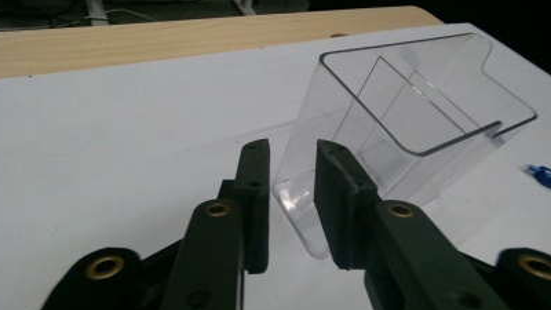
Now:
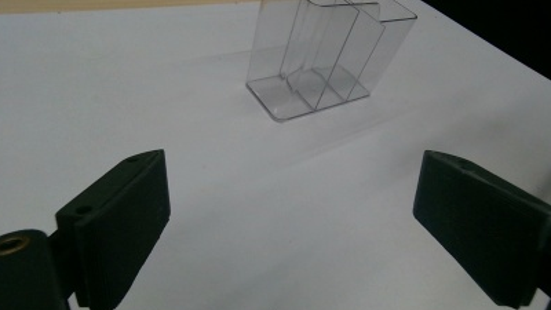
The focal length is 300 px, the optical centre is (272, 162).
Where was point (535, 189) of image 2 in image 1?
out of view
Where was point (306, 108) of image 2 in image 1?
hidden
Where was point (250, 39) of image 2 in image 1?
[278, 105]
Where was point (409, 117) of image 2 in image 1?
[494, 229]
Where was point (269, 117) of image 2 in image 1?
[305, 250]
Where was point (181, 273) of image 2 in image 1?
out of view
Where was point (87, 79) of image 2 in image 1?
[51, 193]
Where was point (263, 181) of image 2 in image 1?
out of view
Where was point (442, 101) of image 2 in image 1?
[532, 193]
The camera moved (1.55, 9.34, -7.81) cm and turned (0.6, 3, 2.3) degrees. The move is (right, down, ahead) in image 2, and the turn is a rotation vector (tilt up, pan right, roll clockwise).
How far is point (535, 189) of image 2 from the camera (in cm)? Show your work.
In image 1: out of view, so can't triangulate
Depth by eye ≈ 28.3 cm
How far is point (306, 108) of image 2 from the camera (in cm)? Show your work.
In image 1: hidden, so can't triangulate
Depth by eye ≈ 27.1 cm
